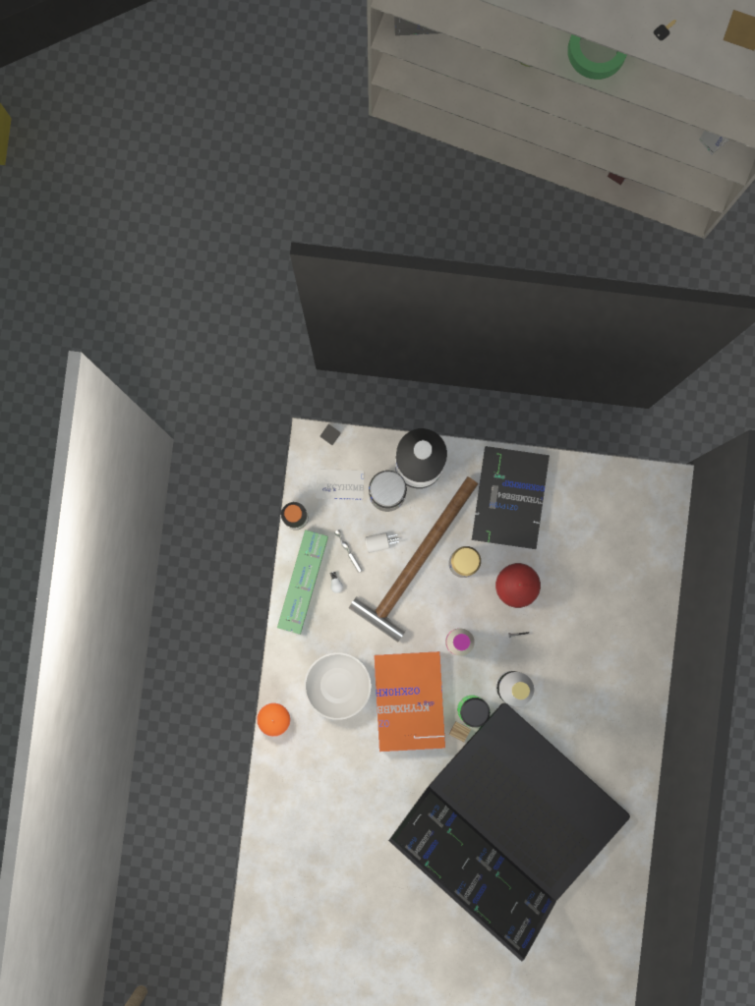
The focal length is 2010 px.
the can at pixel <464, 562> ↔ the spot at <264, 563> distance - 4 ft
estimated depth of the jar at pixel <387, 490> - 12 ft
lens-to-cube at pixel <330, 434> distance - 12 ft
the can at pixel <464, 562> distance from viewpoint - 12 ft
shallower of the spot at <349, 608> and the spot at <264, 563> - the spot at <349, 608>
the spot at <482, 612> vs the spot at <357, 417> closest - the spot at <482, 612>
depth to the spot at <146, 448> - 14 ft
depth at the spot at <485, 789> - 12 ft
